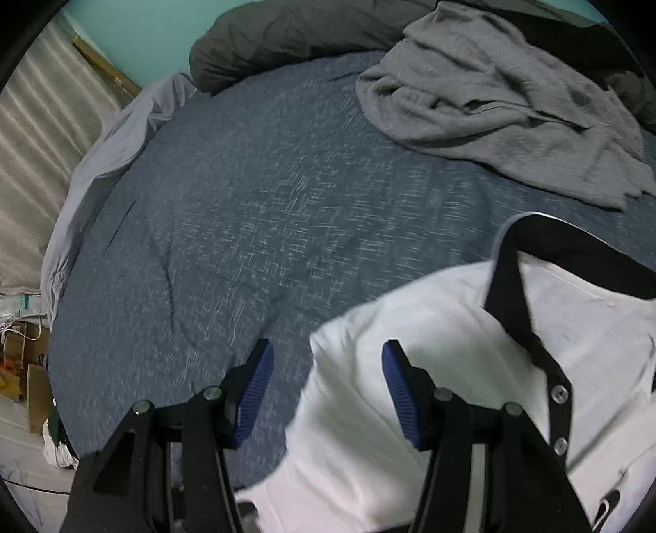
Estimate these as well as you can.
how much farther the crumpled grey garment at pixel (492,98) is than the shirt at pixel (451,320): 0.03 m
direct distance the spot at pixel (493,153)–the shirt at pixel (451,320): 0.18 m
closer to viewer the spot at pixel (521,285) vs the spot at pixel (298,197): The spot at pixel (521,285)
